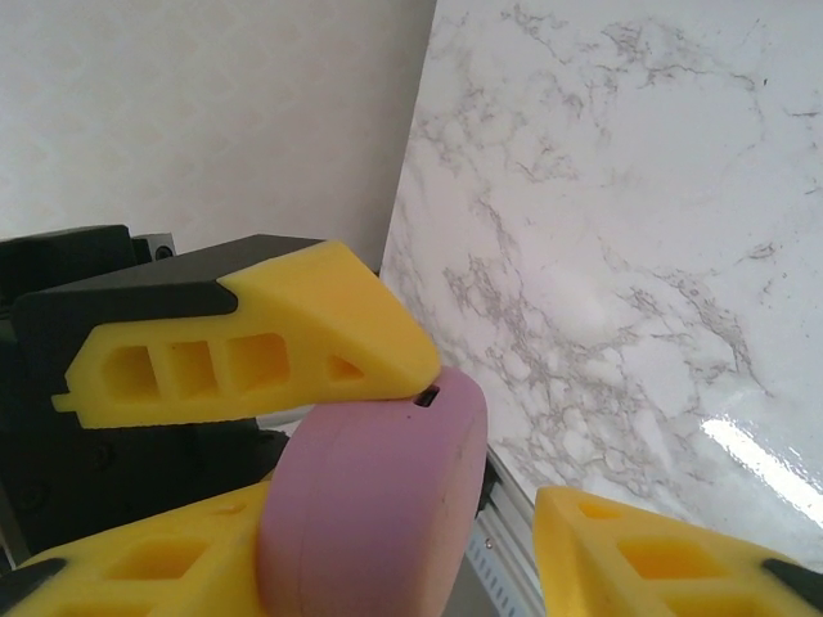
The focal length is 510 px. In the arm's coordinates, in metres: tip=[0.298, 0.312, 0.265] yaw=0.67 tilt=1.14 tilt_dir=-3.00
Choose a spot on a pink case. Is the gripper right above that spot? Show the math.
Pink case: at (372, 514)
Where the gripper would land: (455, 497)
Error right in the picture: about 0.017 m (measured in the arm's xy plane; from this camera angle, the point appears left of the landing spot)
Error up in the picture: about 0.006 m (measured in the arm's xy plane; from this camera angle, the point appears below the landing spot)
Picture right, in the arm's axes = (cos(yaw), sin(yaw)) = (cos(0.67), sin(0.67)) = (0.784, 0.621)
Picture up, in the arm's axes = (-sin(yaw), cos(yaw)) = (-0.621, 0.784)
Move = error right * picture right + error up * picture up = 0.017 * (0.784, 0.621) + 0.006 * (-0.621, 0.784) = (0.010, 0.015) m
Target = tip + move = (0.298, 0.312) + (0.010, 0.015) = (0.308, 0.327) m
Length of the move = sqrt(0.010^2 + 0.015^2) = 0.018 m
Lined up (within 0.02 m)? 0.018 < 0.02, so yes
